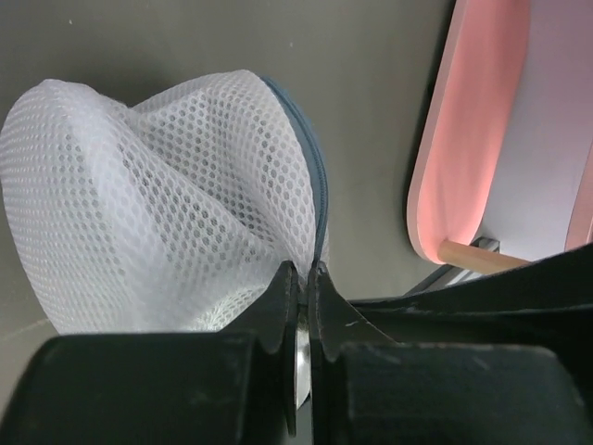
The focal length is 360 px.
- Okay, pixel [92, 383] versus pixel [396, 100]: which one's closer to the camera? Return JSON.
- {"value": "pixel [92, 383]"}
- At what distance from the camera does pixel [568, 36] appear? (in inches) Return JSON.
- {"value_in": 19}
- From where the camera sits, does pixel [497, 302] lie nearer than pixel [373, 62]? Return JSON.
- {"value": true}
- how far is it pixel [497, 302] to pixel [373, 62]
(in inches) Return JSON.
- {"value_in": 13}
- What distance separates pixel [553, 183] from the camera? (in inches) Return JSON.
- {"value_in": 22}
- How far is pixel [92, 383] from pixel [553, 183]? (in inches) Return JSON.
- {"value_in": 27}
